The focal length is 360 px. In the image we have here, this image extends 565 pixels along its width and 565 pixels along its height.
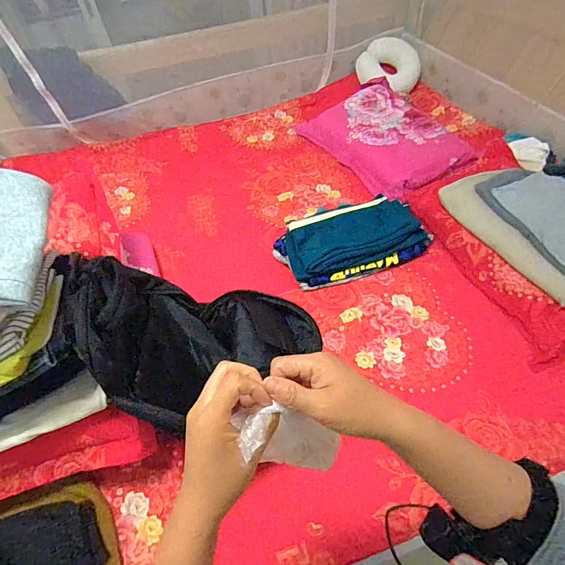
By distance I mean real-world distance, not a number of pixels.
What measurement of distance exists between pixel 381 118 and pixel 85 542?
1557 millimetres

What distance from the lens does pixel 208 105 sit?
1.63m

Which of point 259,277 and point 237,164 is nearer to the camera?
point 259,277

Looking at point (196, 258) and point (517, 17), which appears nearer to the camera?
point (196, 258)

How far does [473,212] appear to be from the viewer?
3.437 feet

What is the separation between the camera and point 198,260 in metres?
1.16

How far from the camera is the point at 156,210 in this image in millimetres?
1341

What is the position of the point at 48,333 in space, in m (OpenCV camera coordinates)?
(-0.368, 0.081, 0.561)

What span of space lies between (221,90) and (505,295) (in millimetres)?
1420

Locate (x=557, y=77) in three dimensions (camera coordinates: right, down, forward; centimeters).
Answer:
(102.9, -76.9, 133.7)

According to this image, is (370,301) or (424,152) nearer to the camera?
(370,301)

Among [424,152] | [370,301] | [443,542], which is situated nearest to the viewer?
[443,542]

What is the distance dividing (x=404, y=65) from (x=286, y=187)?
2.760 feet

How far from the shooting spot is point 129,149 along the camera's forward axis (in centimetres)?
157.4

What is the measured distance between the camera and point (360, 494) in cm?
71.6

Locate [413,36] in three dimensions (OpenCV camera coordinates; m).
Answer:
(0.576, -1.083, 1.570)

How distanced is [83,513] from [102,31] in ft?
7.17

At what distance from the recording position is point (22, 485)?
0.69m

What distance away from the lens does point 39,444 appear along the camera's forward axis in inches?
25.89

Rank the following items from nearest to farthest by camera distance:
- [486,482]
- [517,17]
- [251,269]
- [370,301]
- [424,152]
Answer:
[486,482], [370,301], [251,269], [424,152], [517,17]

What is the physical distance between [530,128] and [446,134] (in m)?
0.28

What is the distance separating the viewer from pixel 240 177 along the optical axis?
1.45 metres

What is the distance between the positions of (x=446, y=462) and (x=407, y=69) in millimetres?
1783
